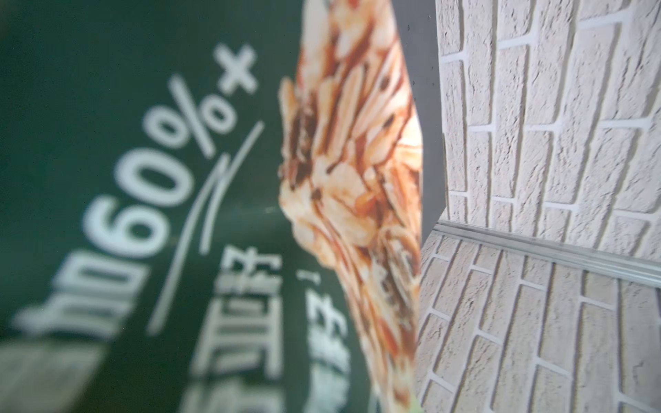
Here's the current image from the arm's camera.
- State how much farther from the camera point <484, 178> is than point <445, 393>. Measure in mm. A rough figure will do. Answer in JSON.
- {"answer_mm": 131}
- How do point <544, 360> and point <512, 211> compare, which is closer to the camera? Answer in JSON.
- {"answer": "point <544, 360>"}
- Camera distance of point <480, 273>, in mm? A rough figure will do. Answer in JSON.
- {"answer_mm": 530}
- Estimate how far point <544, 360> lies from point <512, 211> in the physical scene. Measure in mm. A rough figure will do. Answer in JSON.
- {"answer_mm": 292}
- Estimate, in the real 3D scene, the distance from point <524, 216> to point <430, 271>. Measure in mm. A rough figure will do. Answer in JSON.
- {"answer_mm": 244}
- Compute the norm of the vector from point <480, 273> to point <445, 393>. Measure in mm. A rough figure will do. Answer in JSON.
- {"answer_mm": 249}
- How far does point <430, 271> lie from the point of view of this shot, in mm? A rough figure will do. Answer in JSON.
- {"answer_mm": 577}
